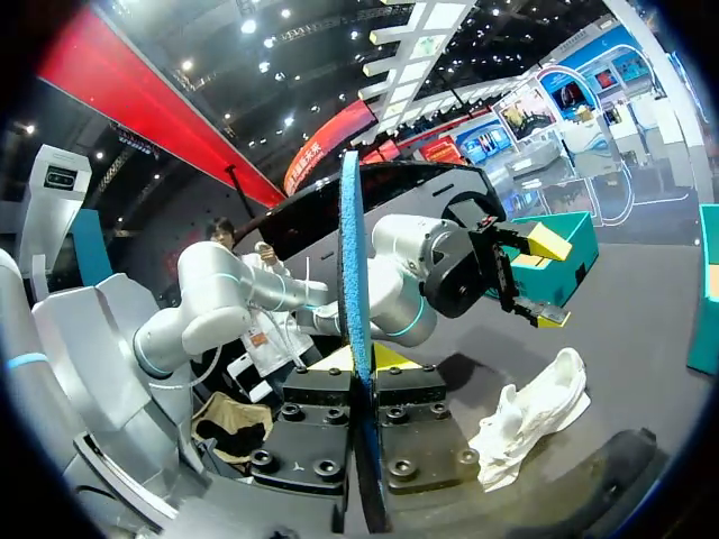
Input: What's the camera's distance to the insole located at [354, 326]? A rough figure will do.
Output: 0.09 m
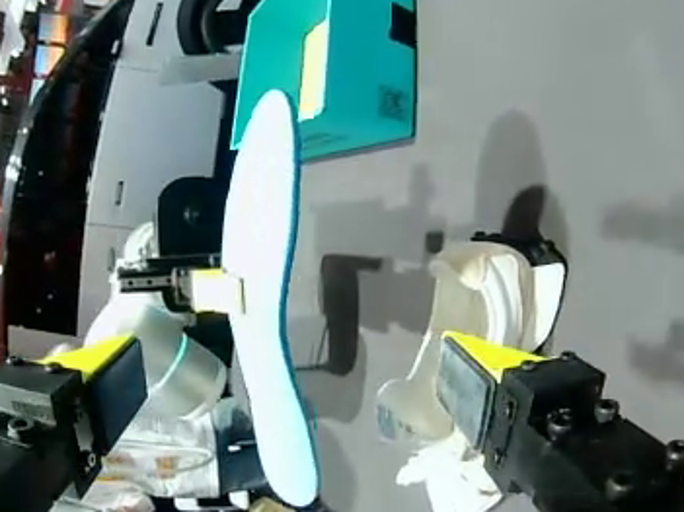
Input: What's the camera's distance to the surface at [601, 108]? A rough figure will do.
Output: 0.30 m
